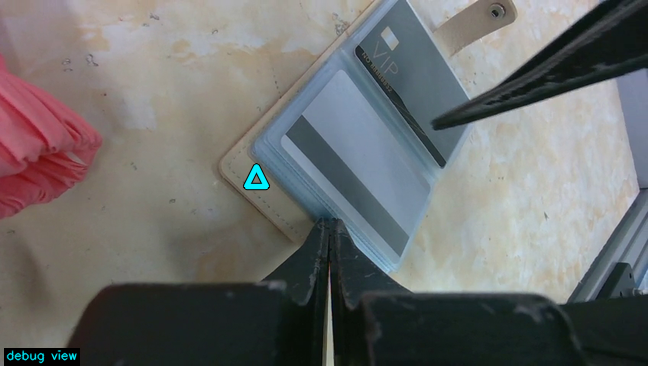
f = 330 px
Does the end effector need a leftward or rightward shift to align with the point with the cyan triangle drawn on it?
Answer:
left
